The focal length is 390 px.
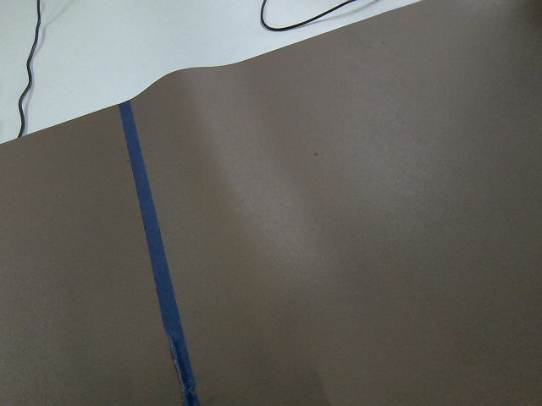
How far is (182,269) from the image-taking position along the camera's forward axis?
0.24 meters

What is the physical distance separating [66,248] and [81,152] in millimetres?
81

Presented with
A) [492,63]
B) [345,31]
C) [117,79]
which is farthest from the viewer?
[117,79]

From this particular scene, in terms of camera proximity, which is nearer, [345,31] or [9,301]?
[9,301]

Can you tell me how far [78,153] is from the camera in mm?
303

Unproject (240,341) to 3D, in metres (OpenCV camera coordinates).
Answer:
(-0.017, 0.075, 0.217)

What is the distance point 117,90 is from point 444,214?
42.0cm

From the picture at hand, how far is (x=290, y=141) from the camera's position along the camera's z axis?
283 millimetres

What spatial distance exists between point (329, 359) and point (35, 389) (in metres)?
0.16

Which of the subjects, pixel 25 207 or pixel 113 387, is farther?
pixel 25 207

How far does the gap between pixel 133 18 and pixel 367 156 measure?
46.6cm

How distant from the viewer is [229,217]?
0.845 feet

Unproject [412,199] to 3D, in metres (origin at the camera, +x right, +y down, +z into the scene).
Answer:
(0.089, -0.004, 0.247)

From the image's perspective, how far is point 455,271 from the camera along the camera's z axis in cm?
22.0

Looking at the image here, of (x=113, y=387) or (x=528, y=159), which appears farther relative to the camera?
(x=528, y=159)

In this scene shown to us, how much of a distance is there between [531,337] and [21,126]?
547 mm

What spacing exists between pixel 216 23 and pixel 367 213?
412mm

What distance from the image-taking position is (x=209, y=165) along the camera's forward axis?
28.1 cm

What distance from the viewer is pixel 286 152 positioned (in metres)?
0.28

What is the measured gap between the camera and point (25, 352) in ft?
0.75

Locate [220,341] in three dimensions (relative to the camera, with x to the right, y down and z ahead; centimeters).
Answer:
(-2.8, 7.5, 21.8)

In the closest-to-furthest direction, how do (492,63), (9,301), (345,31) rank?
(9,301) < (492,63) < (345,31)

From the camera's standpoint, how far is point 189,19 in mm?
551
